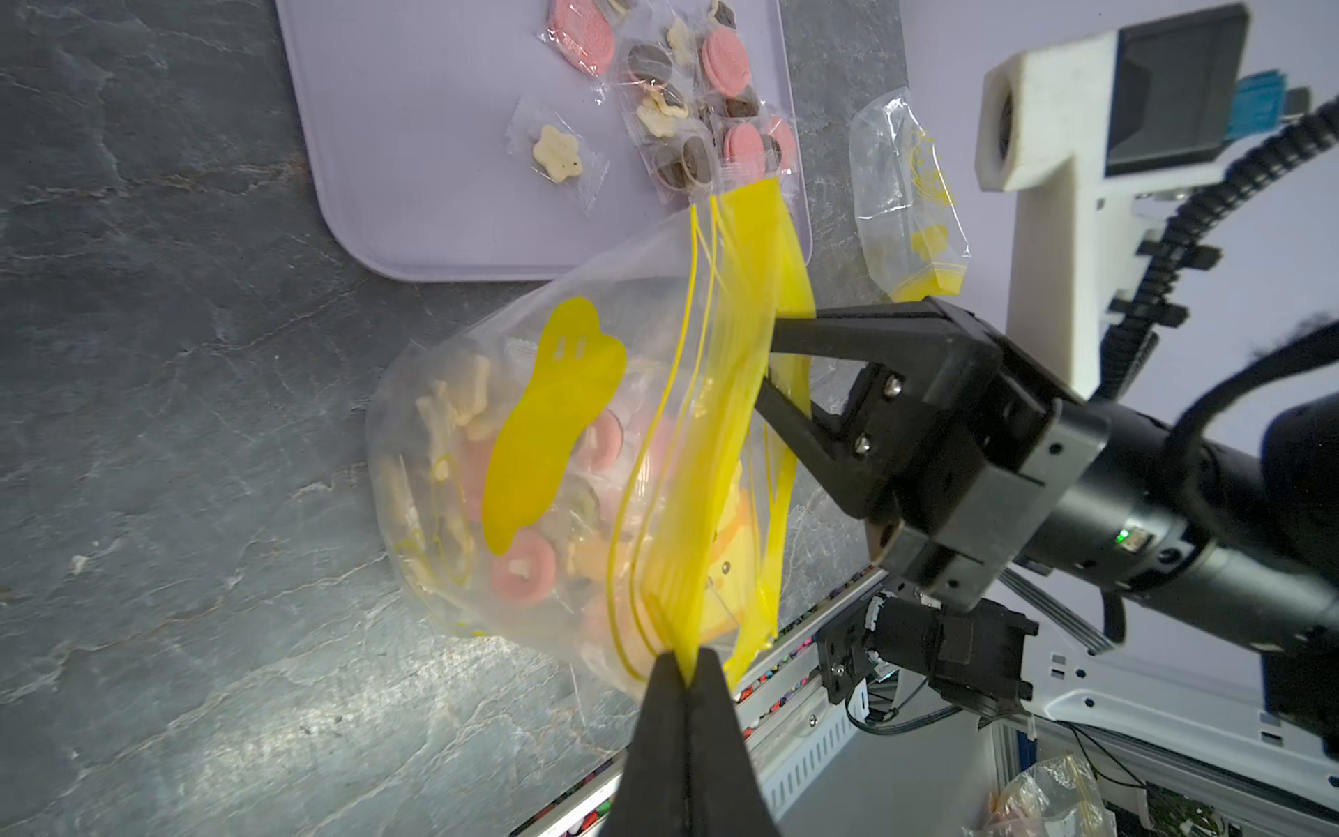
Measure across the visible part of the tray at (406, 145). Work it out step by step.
True span ≈ 18.6 cm
Edge pixels: (306, 140), (630, 140)
Apparent span = 630 − 306 = 324 px
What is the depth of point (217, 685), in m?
0.19
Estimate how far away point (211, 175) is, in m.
0.20
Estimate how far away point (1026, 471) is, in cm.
12.4
